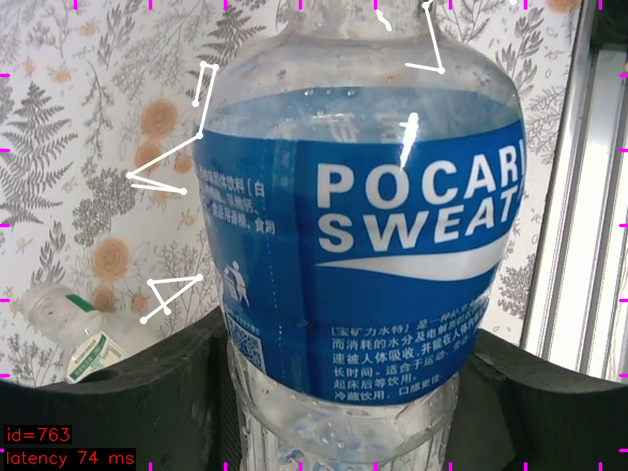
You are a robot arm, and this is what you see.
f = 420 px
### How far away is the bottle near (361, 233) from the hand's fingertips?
9.0 cm

